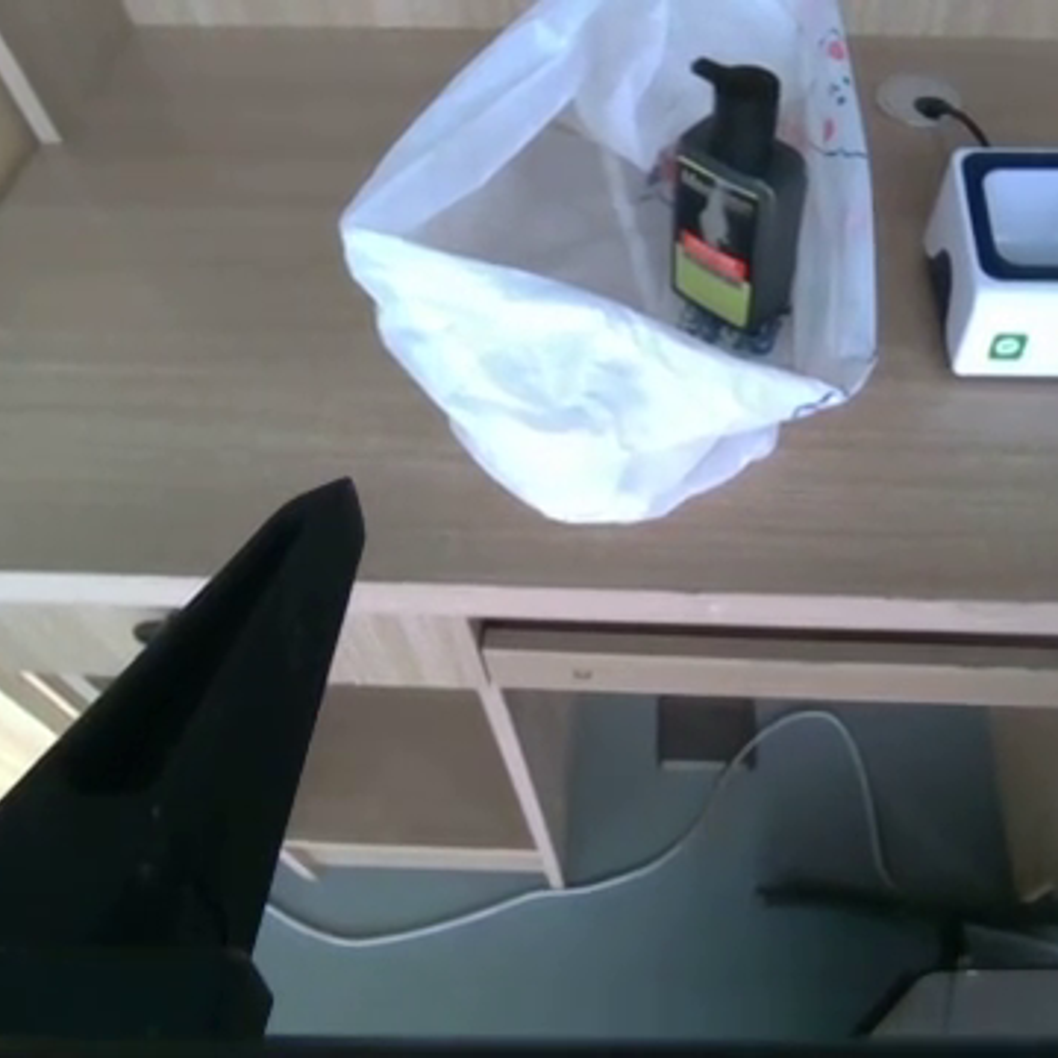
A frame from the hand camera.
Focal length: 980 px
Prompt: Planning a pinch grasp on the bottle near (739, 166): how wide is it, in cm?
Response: 6.1cm

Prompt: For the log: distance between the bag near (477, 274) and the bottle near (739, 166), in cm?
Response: 15.9cm

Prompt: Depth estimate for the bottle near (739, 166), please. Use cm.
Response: 45.2cm

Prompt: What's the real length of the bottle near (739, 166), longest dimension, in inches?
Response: 5.0in

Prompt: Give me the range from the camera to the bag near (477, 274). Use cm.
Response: 36.3cm

